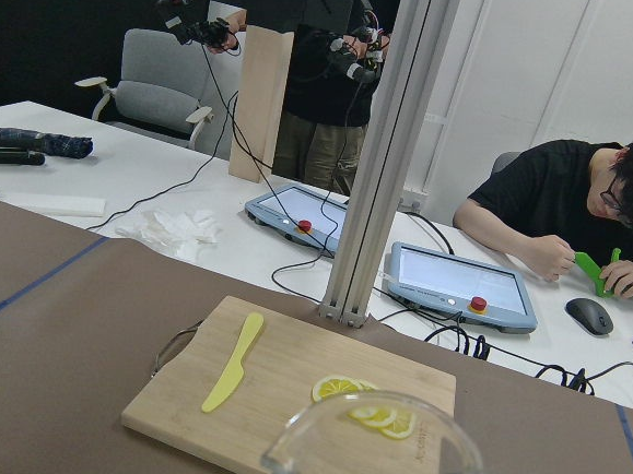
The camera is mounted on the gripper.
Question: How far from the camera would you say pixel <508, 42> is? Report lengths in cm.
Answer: 223.8 cm

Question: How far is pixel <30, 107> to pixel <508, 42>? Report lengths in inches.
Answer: 76.0 in

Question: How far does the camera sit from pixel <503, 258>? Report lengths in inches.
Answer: 50.2 in

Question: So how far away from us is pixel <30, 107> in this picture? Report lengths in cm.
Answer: 153.6 cm

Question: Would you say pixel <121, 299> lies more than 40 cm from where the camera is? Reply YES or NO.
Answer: YES

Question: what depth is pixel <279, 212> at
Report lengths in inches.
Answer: 46.9 in

